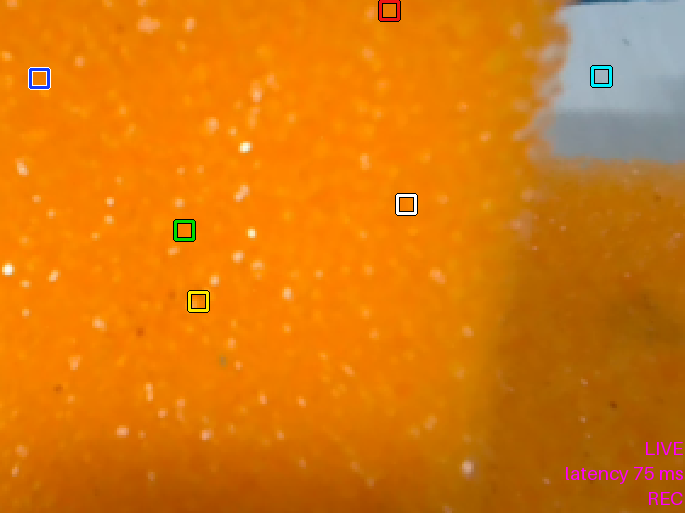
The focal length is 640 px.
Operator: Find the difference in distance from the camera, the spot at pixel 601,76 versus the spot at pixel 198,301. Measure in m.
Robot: 0.130
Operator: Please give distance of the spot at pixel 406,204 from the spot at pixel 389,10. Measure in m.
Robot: 0.017
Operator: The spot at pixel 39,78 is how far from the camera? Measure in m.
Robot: 0.052
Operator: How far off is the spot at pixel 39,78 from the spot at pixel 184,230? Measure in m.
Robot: 0.019
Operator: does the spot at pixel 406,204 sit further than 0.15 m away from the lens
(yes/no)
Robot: no
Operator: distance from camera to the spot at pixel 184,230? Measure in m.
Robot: 0.057
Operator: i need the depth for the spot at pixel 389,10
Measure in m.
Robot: 0.060
